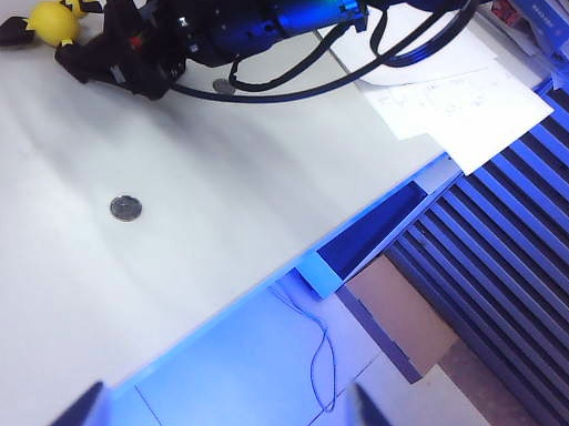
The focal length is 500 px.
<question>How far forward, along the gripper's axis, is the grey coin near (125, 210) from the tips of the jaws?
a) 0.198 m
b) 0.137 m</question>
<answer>a</answer>
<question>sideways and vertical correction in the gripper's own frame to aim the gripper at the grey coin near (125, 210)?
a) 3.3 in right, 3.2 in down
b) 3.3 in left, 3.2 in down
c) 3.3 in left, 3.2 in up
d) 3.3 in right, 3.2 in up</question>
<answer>b</answer>
